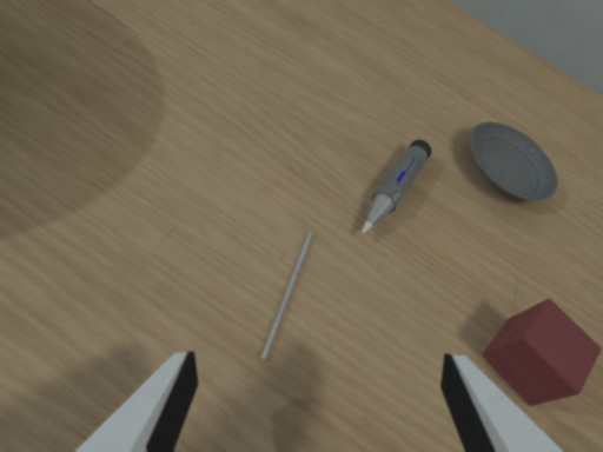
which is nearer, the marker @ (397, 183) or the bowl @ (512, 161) the marker
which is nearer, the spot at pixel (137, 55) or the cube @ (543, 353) the cube @ (543, 353)
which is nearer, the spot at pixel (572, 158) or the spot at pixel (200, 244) the spot at pixel (200, 244)
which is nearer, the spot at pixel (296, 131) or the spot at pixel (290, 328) the spot at pixel (290, 328)
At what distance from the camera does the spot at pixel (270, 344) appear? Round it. 20 centimeters
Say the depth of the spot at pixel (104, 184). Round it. 22 centimeters
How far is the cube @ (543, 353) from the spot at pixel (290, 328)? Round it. 12 centimeters
